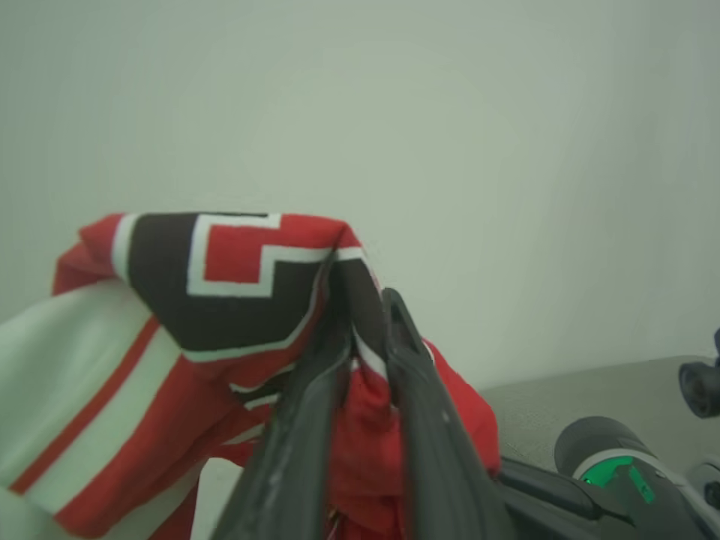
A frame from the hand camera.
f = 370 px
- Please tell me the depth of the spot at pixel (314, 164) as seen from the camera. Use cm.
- 53.6 cm
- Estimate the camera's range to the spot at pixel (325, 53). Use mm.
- 503 mm
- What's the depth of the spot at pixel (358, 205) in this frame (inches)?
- 22.9 in
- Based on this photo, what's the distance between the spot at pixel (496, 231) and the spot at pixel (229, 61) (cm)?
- 52.5 cm
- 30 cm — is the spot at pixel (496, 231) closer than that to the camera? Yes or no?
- no
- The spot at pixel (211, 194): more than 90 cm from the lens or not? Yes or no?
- no
